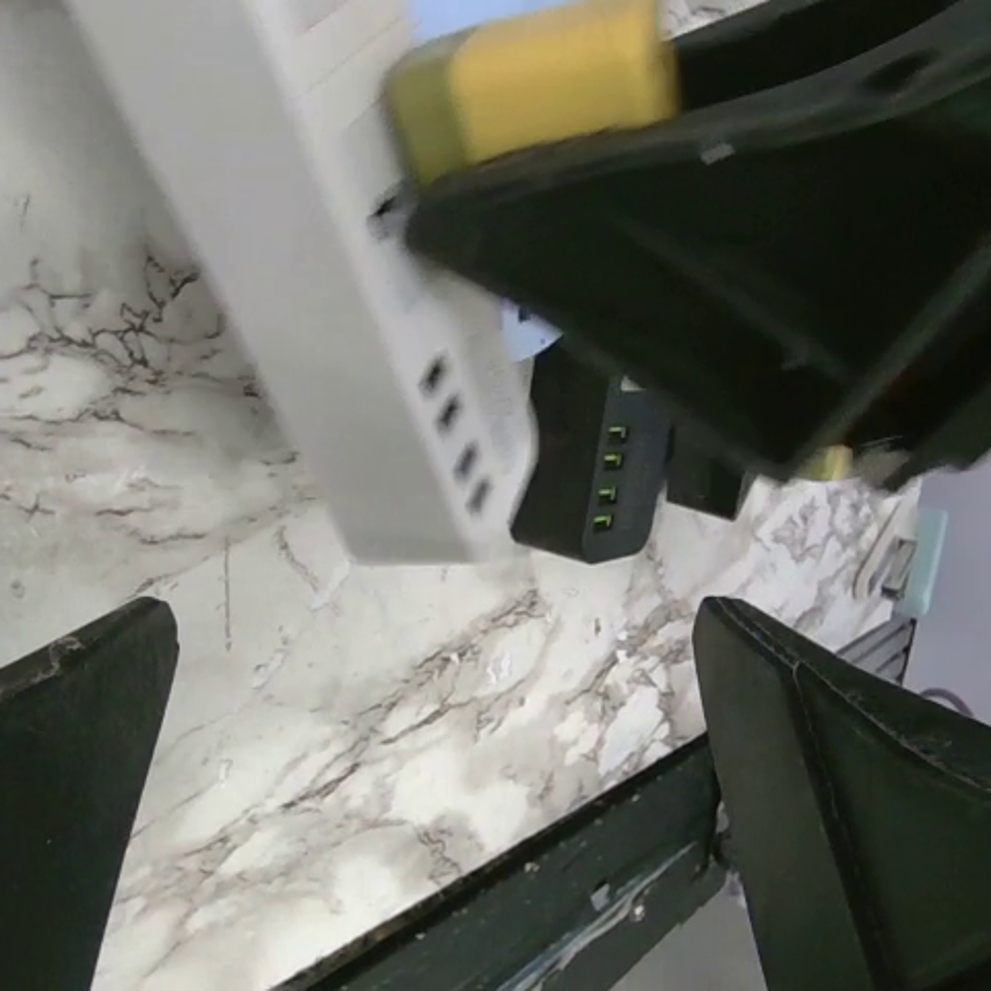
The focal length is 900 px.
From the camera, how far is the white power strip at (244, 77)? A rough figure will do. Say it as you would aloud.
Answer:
One hundred thirty-three millimetres.
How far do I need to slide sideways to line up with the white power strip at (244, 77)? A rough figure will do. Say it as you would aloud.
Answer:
Twenty-eight millimetres left.
